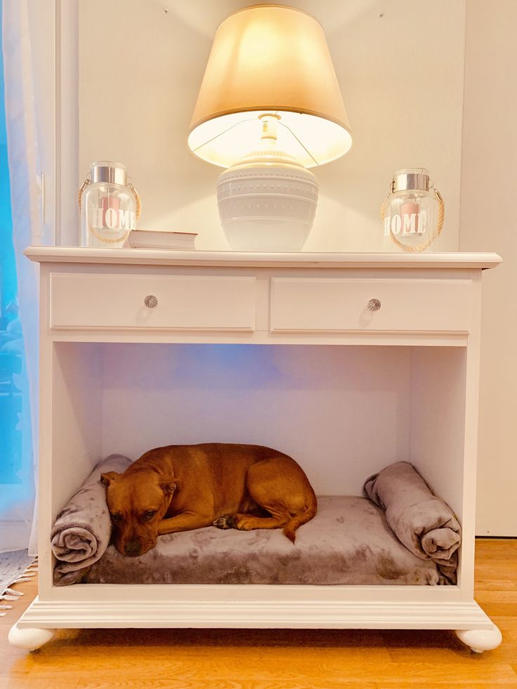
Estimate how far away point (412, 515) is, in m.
1.230
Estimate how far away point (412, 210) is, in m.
1.442
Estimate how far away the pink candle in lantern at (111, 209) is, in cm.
140.2
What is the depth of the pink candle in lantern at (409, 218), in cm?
144.1
